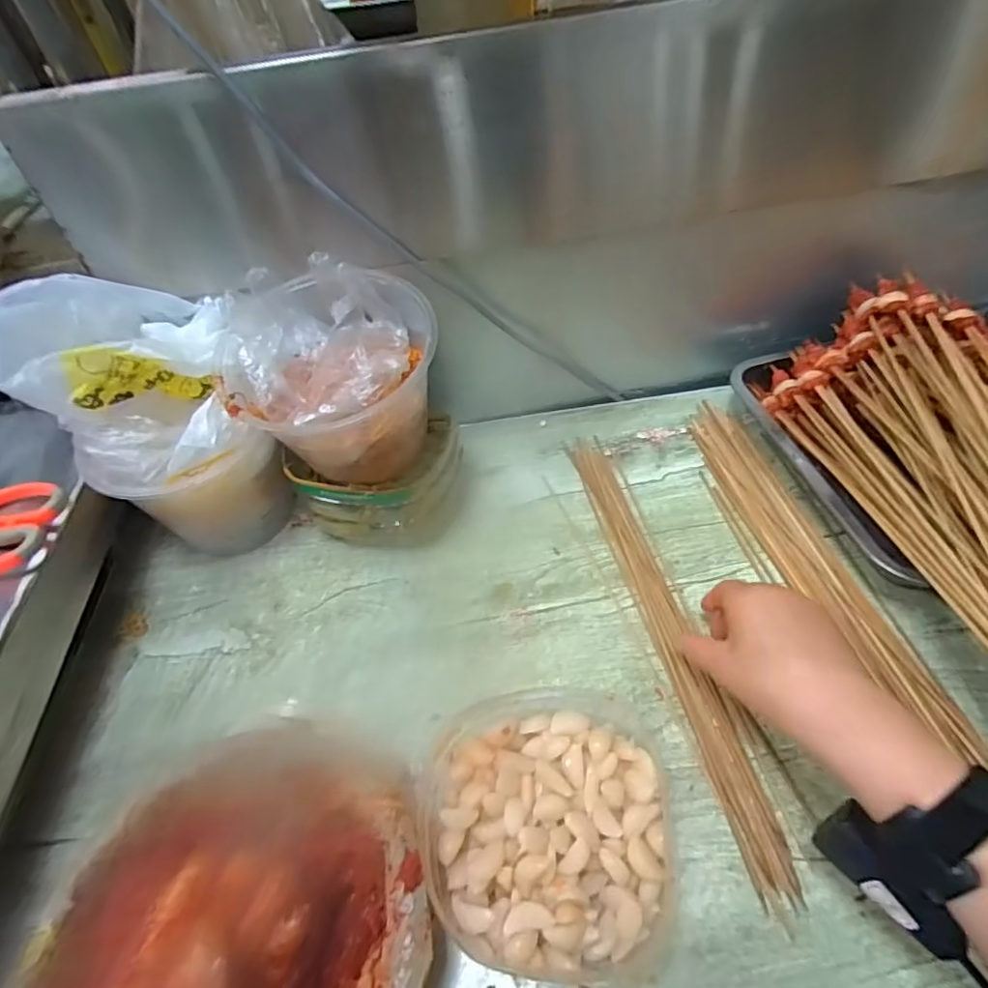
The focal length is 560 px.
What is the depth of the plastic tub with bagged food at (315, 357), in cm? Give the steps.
Edge pixels: (328, 257), (328, 480)
Real size ≈ 18.2 cm
Size in pixels = 480 - 257 = 223 px
Distance from the camera = focal length × real size / size in pixels = 560 × 18.2 / 223 = 45.7 cm
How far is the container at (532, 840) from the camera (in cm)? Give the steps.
Edge pixels: (551, 689), (551, 983)
Real size ≈ 18.2 cm
Size in pixels = 983 - 689 = 294 px
Distance from the camera = focal length × real size / size in pixels = 560 × 18.2 / 294 = 34.7 cm
